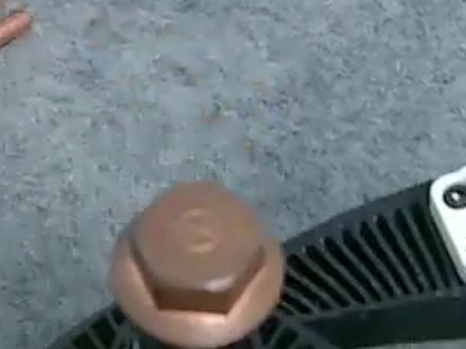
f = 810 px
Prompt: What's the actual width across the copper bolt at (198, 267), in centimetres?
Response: The copper bolt at (198, 267): about 1.9 cm.

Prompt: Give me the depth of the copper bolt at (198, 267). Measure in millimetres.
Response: Depth: 94 mm.

